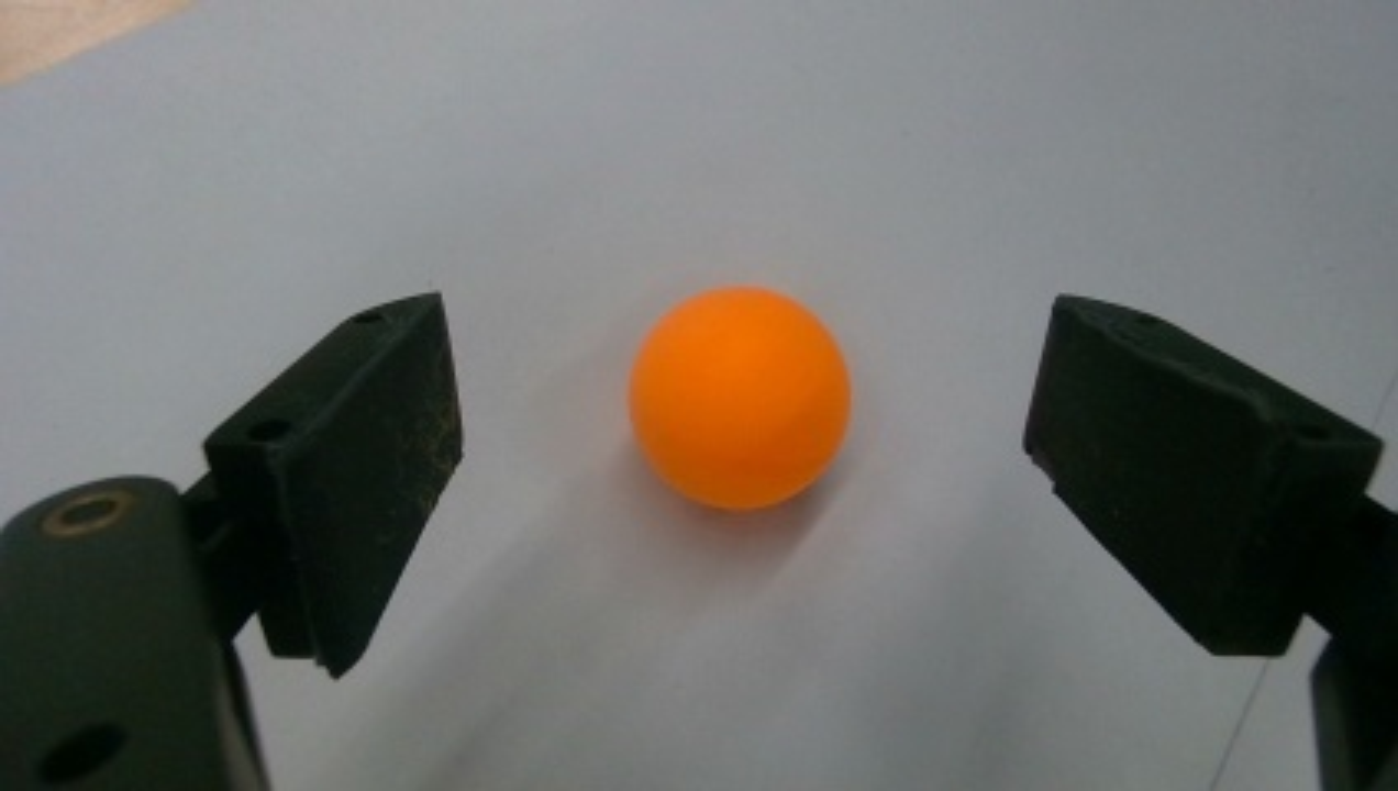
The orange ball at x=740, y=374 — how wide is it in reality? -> Roughly 3.7 cm.
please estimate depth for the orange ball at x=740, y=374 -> Roughly 11.3 cm.
